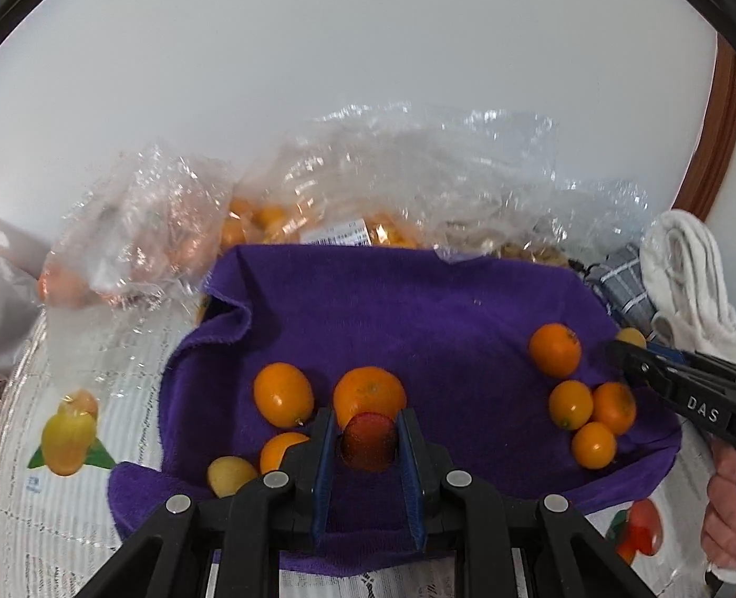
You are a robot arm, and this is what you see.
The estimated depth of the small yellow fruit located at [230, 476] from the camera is 12.2 cm.
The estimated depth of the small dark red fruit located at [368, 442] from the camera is 10.3 cm.
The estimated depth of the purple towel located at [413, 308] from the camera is 25.4 cm.
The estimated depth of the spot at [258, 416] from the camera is 16.8 cm.
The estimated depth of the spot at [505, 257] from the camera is 27.7 cm.
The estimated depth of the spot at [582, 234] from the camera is 26.4 cm.
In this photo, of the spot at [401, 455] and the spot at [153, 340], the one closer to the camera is the spot at [401, 455].
